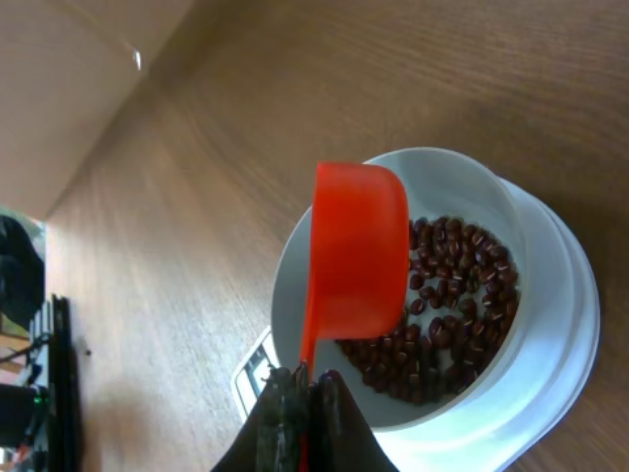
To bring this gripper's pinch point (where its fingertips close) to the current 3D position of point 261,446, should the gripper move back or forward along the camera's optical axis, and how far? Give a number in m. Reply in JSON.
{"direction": "back", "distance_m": 0.035}

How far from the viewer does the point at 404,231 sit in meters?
0.12

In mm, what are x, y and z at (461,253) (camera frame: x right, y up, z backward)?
(69, -8, -198)

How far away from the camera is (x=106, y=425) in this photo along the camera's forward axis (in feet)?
1.39

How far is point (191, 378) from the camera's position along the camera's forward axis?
1.194ft

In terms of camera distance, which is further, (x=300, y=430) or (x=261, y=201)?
(x=261, y=201)

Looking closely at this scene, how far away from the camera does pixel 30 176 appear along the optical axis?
866mm

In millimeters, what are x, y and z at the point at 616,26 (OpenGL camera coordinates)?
(176, 122, -246)

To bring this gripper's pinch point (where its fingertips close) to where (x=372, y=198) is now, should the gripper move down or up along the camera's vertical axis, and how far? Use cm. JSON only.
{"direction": "up", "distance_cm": 4.5}

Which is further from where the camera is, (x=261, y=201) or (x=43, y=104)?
(x=43, y=104)

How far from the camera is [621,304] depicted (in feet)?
0.62

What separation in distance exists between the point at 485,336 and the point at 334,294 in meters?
0.09

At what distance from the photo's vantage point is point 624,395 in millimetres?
177

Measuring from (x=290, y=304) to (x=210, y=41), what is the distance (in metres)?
0.61

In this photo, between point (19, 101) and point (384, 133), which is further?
point (19, 101)

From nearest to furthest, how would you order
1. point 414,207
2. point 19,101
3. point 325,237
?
point 325,237 < point 414,207 < point 19,101

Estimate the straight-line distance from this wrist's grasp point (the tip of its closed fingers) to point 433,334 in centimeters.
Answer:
11.2

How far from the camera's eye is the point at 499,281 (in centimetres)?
18.3

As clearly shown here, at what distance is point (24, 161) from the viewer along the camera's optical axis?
84.8cm

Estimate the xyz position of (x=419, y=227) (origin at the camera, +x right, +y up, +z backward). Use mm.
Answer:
(54, 4, -217)

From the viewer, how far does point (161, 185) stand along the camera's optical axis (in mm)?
571

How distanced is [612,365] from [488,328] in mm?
60

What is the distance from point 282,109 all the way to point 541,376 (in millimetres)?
363

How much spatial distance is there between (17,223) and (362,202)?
1.98 meters

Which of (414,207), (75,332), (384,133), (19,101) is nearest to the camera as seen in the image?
(414,207)

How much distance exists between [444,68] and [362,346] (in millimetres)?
227

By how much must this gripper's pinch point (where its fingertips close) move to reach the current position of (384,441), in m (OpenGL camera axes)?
(0.034, -0.063, -0.107)
